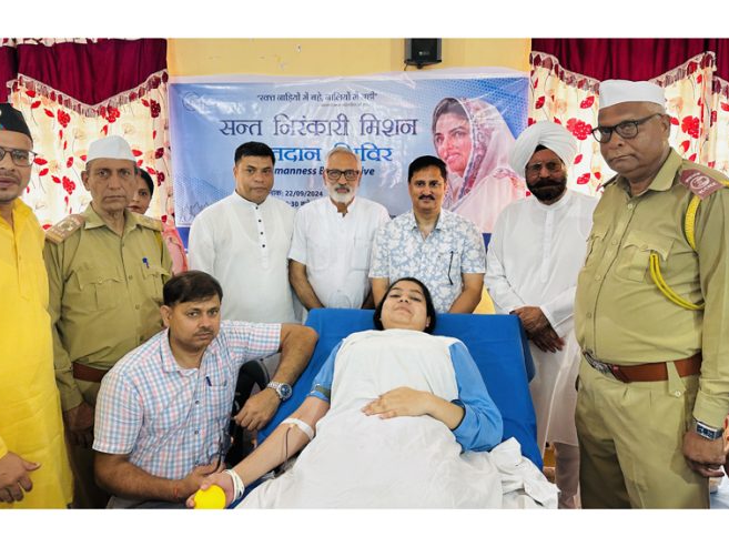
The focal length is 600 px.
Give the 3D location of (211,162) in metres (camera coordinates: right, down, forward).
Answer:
(-1.11, -0.80, 4.32)

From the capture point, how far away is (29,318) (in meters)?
2.09

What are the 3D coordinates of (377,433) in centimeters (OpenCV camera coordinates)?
(5, 54, 203)

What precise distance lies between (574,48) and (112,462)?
3.80 metres

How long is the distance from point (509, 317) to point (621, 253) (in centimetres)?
77

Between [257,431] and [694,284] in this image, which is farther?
[257,431]

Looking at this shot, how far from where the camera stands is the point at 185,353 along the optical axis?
91.9 inches

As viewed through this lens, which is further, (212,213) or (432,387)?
(212,213)

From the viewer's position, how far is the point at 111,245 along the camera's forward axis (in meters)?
2.69

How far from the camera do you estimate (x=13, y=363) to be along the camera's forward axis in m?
2.04

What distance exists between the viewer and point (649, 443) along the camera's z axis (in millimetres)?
2130

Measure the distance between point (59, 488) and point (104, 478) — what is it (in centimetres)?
20

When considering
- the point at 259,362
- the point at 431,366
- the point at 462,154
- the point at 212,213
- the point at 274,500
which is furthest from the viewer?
the point at 462,154

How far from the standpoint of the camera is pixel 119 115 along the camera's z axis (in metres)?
4.44

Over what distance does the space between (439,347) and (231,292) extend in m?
1.49

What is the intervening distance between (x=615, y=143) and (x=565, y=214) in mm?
1102

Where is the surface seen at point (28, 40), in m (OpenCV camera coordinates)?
(-2.45, -1.70, 4.36)

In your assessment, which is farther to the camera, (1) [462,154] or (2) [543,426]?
(1) [462,154]

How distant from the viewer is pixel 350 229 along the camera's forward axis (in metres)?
3.55

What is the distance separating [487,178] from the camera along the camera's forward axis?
4233 millimetres

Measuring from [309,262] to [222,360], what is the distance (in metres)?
1.19

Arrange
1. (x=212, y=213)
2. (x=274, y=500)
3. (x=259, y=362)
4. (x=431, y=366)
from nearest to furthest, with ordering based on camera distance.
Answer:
(x=274, y=500) < (x=431, y=366) < (x=259, y=362) < (x=212, y=213)

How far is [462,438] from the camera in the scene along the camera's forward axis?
2.15 meters
